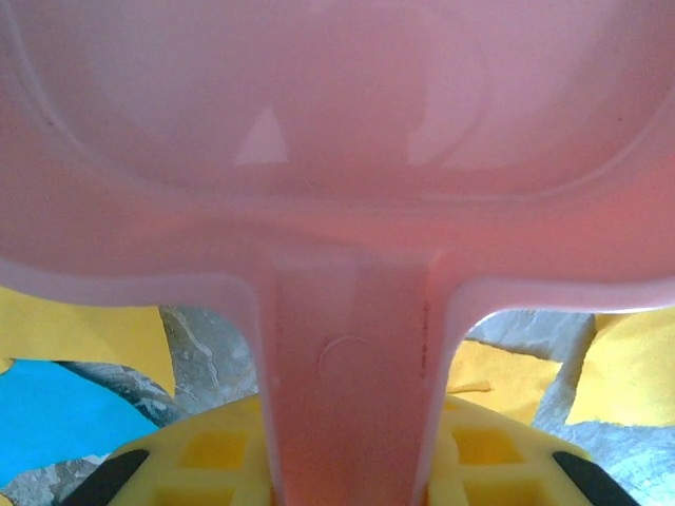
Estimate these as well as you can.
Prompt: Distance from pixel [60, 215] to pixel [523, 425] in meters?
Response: 0.083 meters

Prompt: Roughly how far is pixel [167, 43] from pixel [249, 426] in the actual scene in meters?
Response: 0.069 meters

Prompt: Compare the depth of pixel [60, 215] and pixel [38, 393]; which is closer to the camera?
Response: pixel [60, 215]

